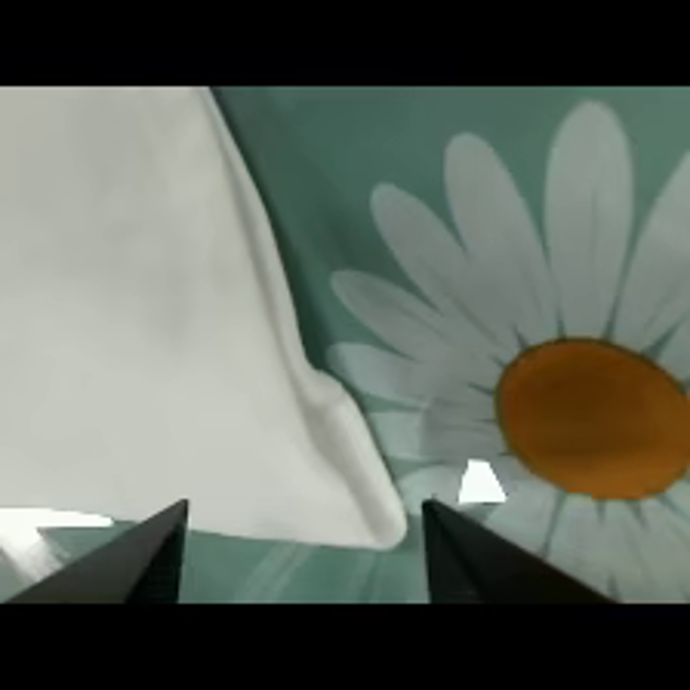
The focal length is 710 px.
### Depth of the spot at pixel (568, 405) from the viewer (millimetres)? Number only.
141

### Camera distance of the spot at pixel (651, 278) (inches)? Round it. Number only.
5

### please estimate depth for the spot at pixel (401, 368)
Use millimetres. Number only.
162

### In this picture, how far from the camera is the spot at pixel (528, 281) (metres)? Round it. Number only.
0.13

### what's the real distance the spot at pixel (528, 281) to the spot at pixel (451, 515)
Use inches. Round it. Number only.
3

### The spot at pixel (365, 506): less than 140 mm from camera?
no

